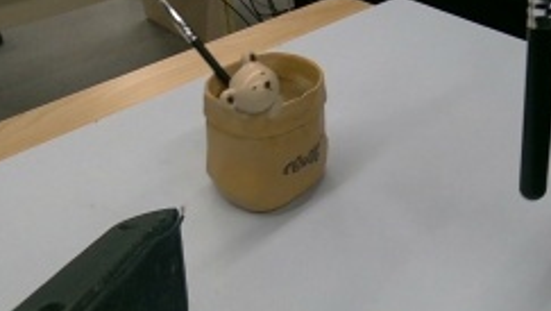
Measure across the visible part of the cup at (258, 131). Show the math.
Real span ≈ 7.3 cm
Endpoints: (207, 134), (323, 129)
Span in the image = sqrt((323 - 207)^2 + (134 - 129)^2) = 116 px
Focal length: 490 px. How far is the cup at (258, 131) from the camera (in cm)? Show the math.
Distance = focal length * real span / span in the image = 490 * 7.3 / 116 = 30.8 cm
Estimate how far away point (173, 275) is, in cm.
9.2
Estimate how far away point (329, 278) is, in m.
0.29
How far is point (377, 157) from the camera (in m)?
0.38
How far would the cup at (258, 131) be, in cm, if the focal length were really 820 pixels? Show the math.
Distance = focal length * real span / span in the image = 820 * 7.3 / 116 = 51.6 cm
